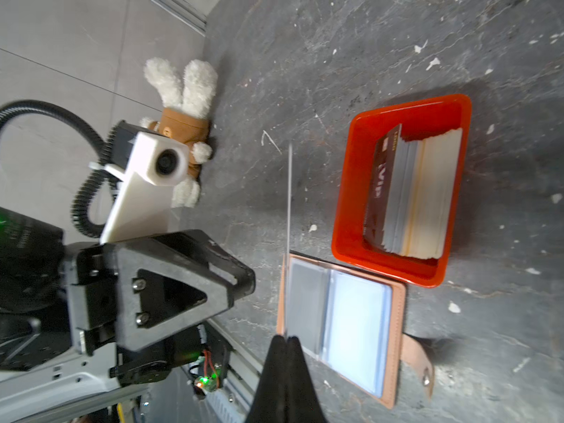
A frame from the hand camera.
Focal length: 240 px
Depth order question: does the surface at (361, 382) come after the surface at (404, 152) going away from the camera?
Yes.

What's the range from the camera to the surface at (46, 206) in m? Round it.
Approx. 0.54 m.

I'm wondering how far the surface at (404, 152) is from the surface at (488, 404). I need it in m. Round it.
Approx. 0.18 m.

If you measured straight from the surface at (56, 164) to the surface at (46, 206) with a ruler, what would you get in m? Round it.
Approx. 0.09 m.

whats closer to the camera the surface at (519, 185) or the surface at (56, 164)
The surface at (519, 185).

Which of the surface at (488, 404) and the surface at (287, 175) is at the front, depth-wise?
The surface at (488, 404).

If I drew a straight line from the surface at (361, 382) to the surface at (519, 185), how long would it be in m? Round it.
Approx. 0.20 m.

